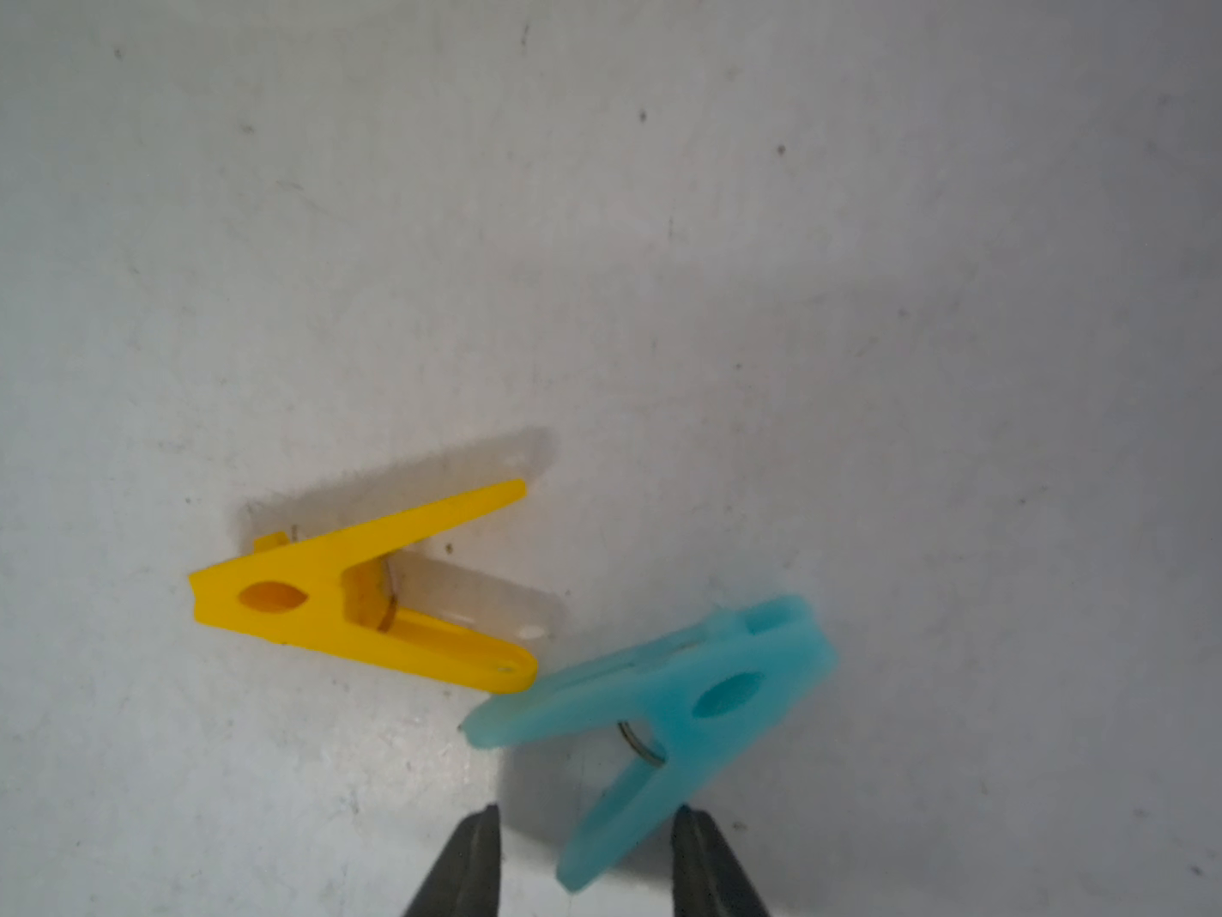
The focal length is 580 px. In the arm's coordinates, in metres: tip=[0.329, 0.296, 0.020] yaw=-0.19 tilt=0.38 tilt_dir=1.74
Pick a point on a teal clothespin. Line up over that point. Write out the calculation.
Teal clothespin: pixel (676, 713)
Where the gripper would land: (596, 833)
Gap right in the image: about 0.013 m
Gap up in the image: about 0.023 m
Image right, in the arm's axes = (cos(yaw), sin(yaw)) = (cos(-0.19), sin(-0.19)) = (0.982, -0.189)
Image up, in the arm's axes = (-sin(yaw), cos(yaw)) = (0.189, 0.982)
Move = gap right * image right + gap up * image up = 0.013 * (0.982, -0.189) + 0.023 * (0.189, 0.982) = (0.017, 0.020) m
Goal = tip + move = (0.329, 0.296) + (0.017, 0.020) = (0.346, 0.316) m
Length of the move = sqrt(0.017^2 + 0.020^2) = 0.026 m
Lined up before the move (within 0.02 m)? 0.026 >= 0.02, so no
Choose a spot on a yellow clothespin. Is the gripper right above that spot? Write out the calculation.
Yellow clothespin: pixel (363, 598)
Where the gripper would land: (596, 833)
Gap right in the image: about -0.036 m
Gap up in the image: about 0.038 m
Image right, in the arm's axes = (cos(yaw), sin(yaw)) = (cos(-0.19), sin(-0.19)) = (0.982, -0.189)
Image up, in the arm's axes = (-sin(yaw), cos(yaw)) = (0.189, 0.982)
Move = gap right * image right + gap up * image up = -0.036 * (0.982, -0.189) + 0.038 * (0.189, 0.982) = (-0.028, 0.044) m
Goal = tip + move = (0.329, 0.296) + (-0.028, 0.044) = (0.301, 0.340) m
Length of the move = sqrt((-0.028)^2 + 0.044^2) = 0.052 m
Lined up (within 0.02 m)? 0.052 >= 0.02, so no
